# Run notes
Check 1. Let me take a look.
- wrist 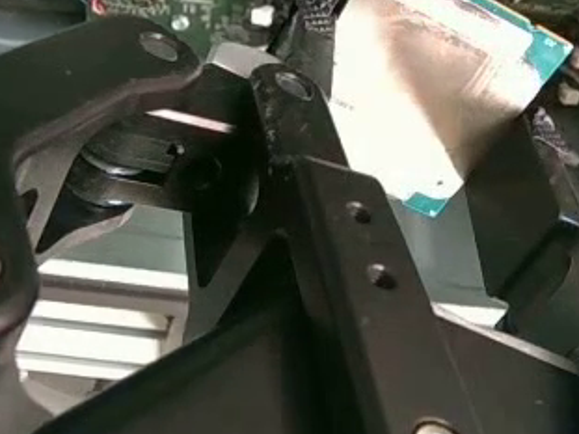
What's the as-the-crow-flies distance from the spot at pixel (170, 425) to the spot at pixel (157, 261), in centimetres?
18.7

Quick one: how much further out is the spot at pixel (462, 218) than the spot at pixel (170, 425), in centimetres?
22.9

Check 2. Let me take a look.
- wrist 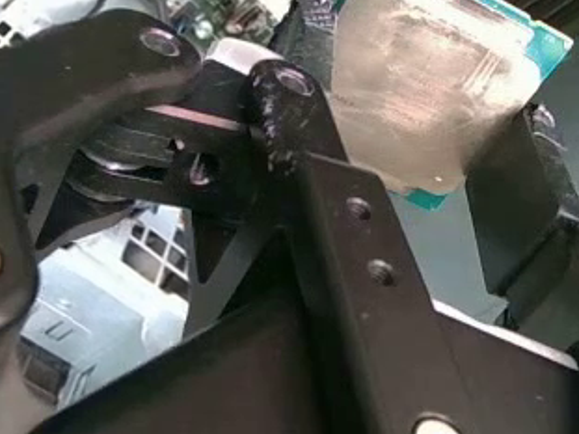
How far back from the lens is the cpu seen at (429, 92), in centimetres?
14.0

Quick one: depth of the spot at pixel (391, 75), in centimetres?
13.9

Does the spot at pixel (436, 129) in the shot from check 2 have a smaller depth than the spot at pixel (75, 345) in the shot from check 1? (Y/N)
Y

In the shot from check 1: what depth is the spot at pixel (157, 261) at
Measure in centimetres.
24.9

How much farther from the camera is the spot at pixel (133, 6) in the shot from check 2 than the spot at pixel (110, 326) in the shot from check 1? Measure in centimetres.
8.4

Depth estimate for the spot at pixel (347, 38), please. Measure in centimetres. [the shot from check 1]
13.4

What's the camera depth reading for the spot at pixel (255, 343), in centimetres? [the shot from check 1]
7.4

